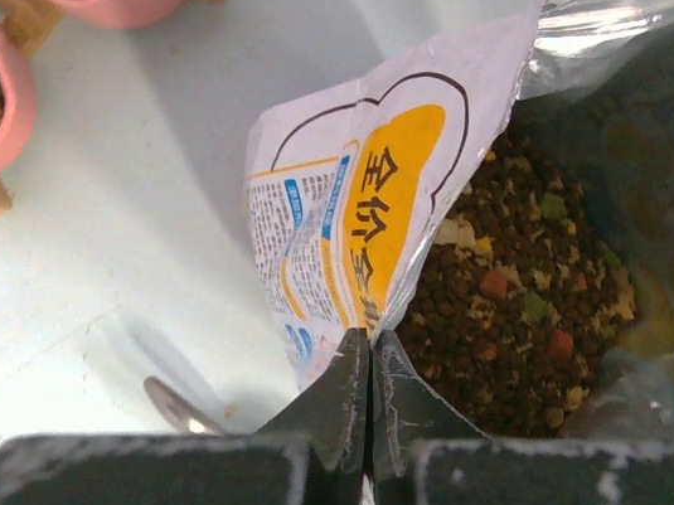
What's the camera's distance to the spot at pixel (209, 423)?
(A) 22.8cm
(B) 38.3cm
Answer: (B)
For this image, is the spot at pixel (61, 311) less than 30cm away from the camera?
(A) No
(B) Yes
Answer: (A)
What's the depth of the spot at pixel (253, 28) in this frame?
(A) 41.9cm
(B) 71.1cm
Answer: (A)
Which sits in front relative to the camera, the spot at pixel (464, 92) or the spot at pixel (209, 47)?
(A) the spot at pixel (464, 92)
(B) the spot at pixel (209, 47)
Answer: (A)
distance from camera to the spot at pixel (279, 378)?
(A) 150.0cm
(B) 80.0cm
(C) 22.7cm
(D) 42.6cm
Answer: (D)
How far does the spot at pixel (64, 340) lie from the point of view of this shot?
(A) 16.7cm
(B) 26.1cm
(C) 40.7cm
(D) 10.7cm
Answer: (C)
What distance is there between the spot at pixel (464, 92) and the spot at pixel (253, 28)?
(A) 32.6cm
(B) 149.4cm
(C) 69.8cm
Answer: (A)
